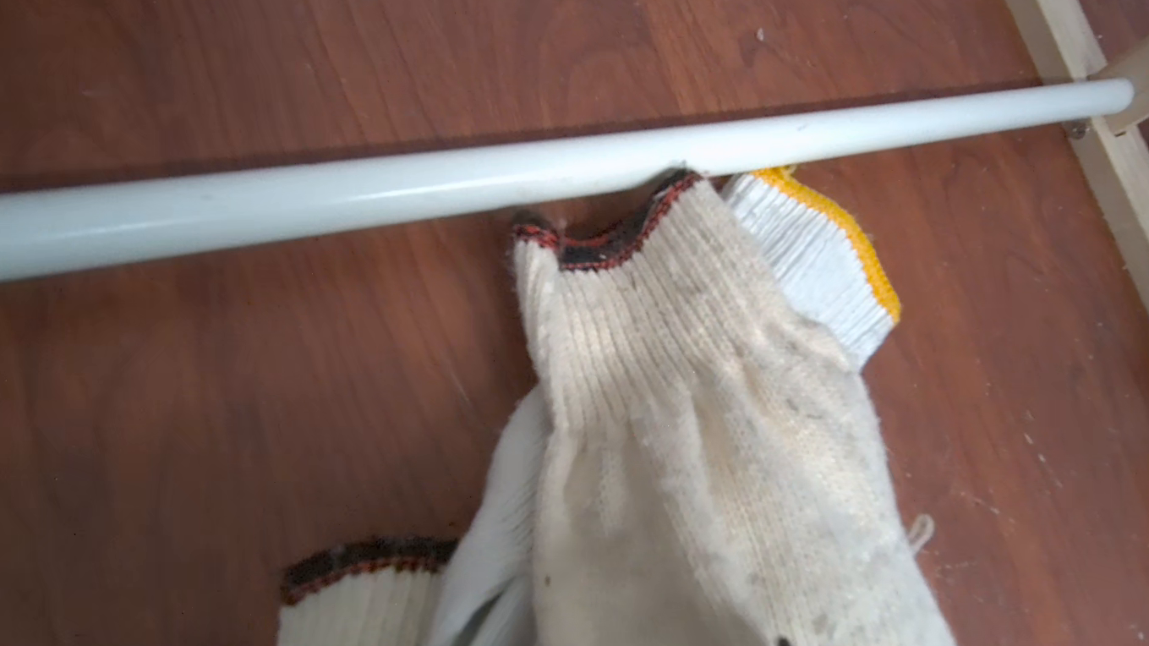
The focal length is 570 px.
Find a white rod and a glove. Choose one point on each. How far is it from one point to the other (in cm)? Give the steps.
White rod: pixel (139, 217), depth ≈ 10.7 cm
Glove: pixel (719, 531), depth ≈ 10.2 cm
Difference across the image ≈ 12.2 cm
Depth difference = 10.7 - 10.2 = 0.5 cm
Total distance = sqrt(difference across the image^2 + depth difference^2) = sqrt(12.2^2 + 0.5^2) = 12.2 cm
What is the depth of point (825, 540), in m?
0.109
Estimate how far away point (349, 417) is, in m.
0.131
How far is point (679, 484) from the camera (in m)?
0.107
